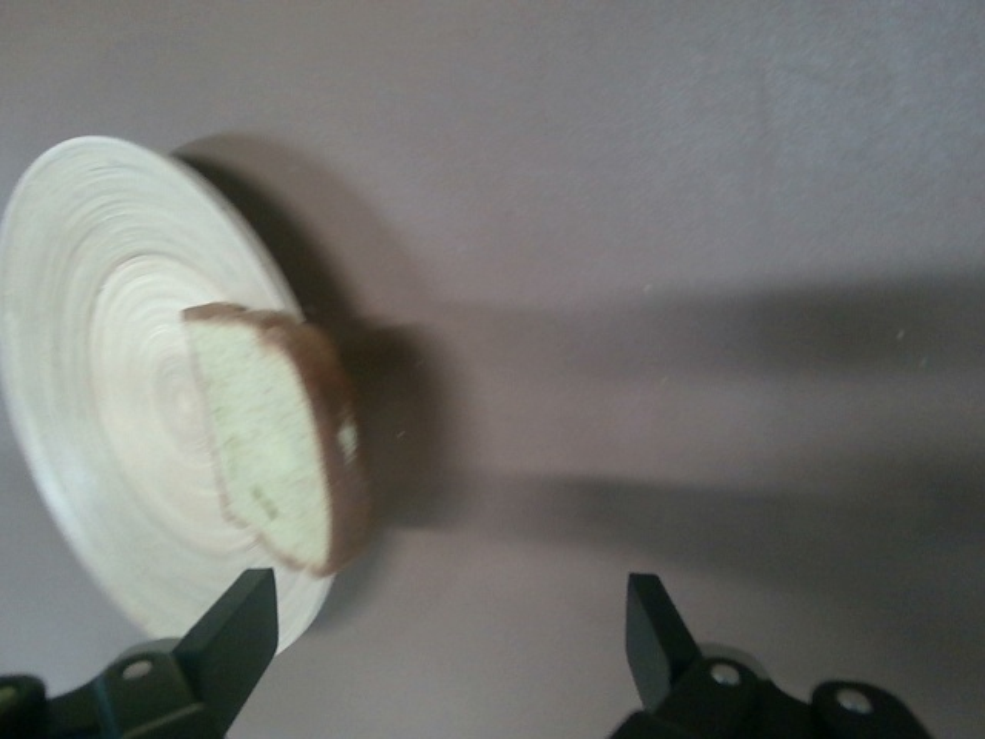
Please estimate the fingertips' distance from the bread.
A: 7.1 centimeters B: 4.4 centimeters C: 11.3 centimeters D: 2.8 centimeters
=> C
